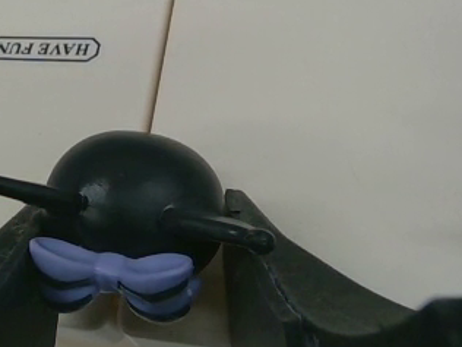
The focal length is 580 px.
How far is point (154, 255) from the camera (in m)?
0.111
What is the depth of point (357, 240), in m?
0.148
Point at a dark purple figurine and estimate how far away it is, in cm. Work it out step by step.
Position in the image: (136, 221)
Opposite edges: (38, 268), (190, 149)
Apparent size = sqrt((190 - 38)**2 + (268 - 149)**2) = 193 px
Physical size ~ 4.1 cm
Depth = focal length * physical size / apparent size = 580 * 4.1 / 193 = 12.3 cm
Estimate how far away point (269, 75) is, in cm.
17.5
